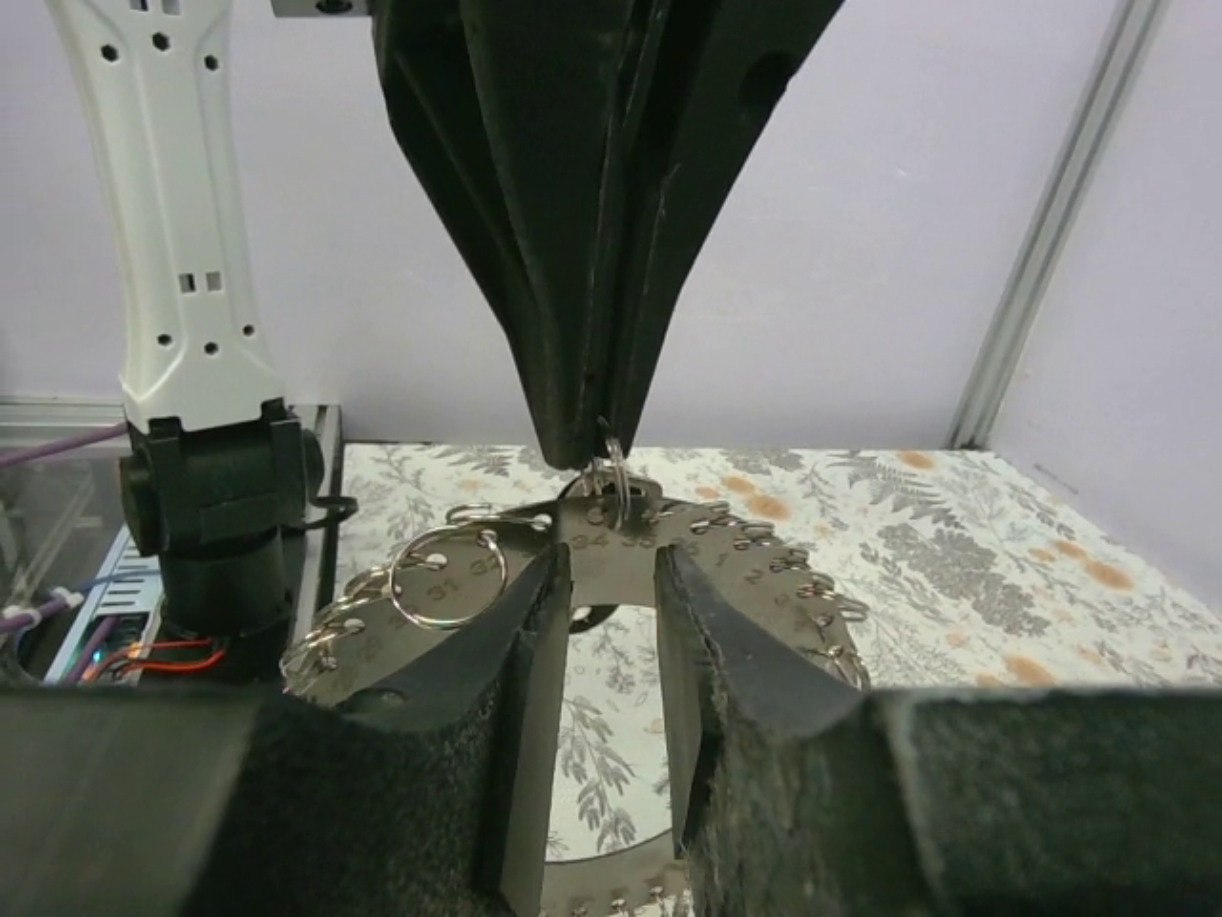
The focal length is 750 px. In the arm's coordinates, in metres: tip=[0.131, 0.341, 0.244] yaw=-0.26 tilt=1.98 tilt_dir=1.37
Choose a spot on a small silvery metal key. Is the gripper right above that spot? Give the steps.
Small silvery metal key: pixel (613, 516)
Spot straight below the gripper: (614, 560)
Gap right in the image ≈ 0.000 m
Gap up in the image ≈ 0.009 m
Image right, in the arm's axes = (cos(yaw), sin(yaw)) = (cos(-0.26), sin(-0.26)) = (0.966, -0.257)
Image up, in the arm's axes = (-sin(yaw), cos(yaw)) = (0.257, 0.966)
Move = gap right × image right + gap up × image up = 0.000 × (0.966, -0.257) + 0.009 × (0.257, 0.966) = (0.002, 0.009) m
Target = tip + move = (0.131, 0.341) + (0.002, 0.009) = (0.133, 0.350) m
Length of the move = √(0.002² + 0.009²) = 0.009 m
Lined up (within 0.02 m)? 0.009 < 0.02, so yes
